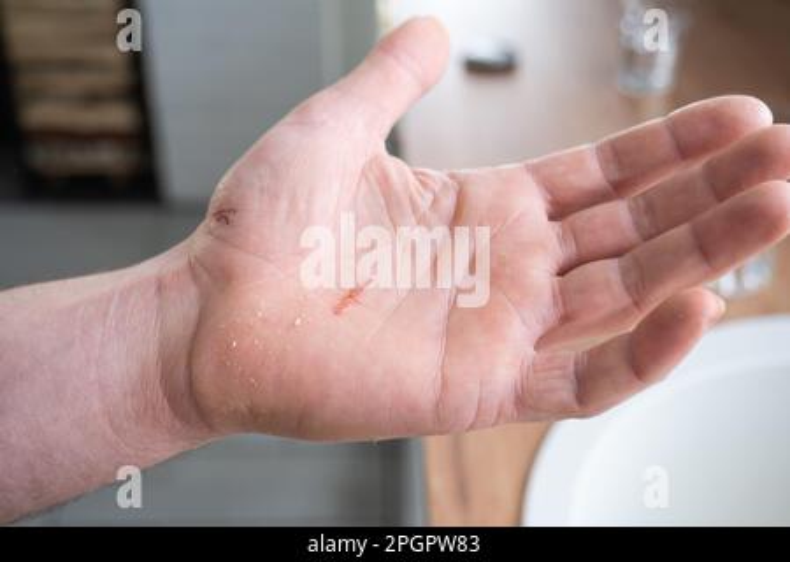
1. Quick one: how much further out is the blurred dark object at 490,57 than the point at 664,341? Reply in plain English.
The blurred dark object at 490,57 is more remote from the camera than the point at 664,341 by 0.587 metres.
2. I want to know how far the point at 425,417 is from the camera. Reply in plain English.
The point at 425,417 is at a depth of 1.162 metres.
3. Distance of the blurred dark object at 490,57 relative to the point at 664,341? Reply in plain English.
Going straight from the point at 664,341 to the blurred dark object at 490,57 covers 0.671 metres.
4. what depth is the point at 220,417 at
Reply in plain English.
Measured from the camera, the point at 220,417 is 1.197 metres away.
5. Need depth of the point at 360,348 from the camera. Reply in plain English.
In camera coordinates, the point at 360,348 has a depth of 1.175 metres.
